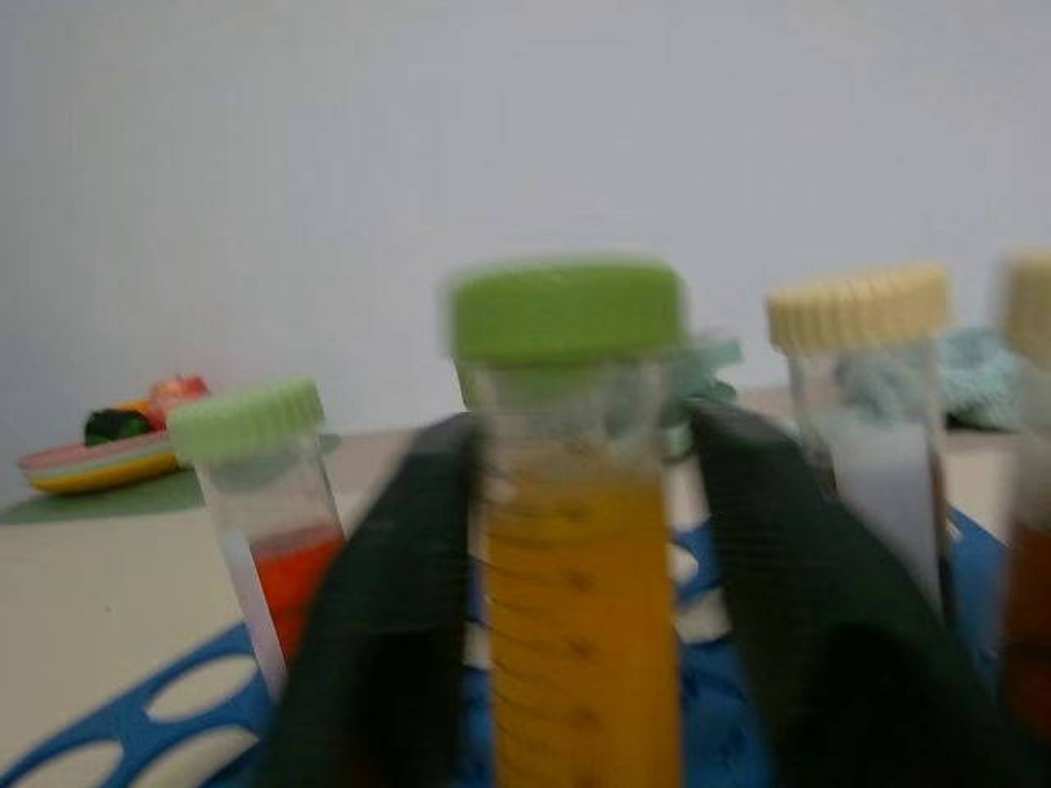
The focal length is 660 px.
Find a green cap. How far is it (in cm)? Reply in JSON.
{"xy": [567, 311], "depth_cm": 8.3}
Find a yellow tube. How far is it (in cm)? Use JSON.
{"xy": [577, 623], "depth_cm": 8.9}
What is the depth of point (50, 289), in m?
0.790
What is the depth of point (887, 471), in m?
0.125
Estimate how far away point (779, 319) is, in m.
0.129
